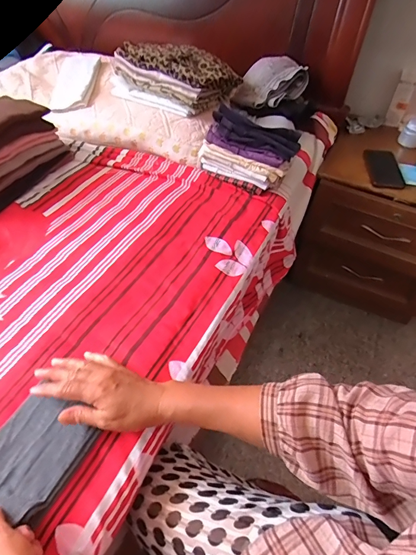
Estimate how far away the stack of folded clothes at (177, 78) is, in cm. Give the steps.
Endpoints: (114, 52), (228, 96)
True size ≈ 30.3 cm
Apparent size = √((228 − 114)² + (96 − 52)²) = 122 px
Focal length ≈ 360 px
Depth = focal length × true size ÷ apparent size = 360 × 30.3 ÷ 122 = 89.4 cm
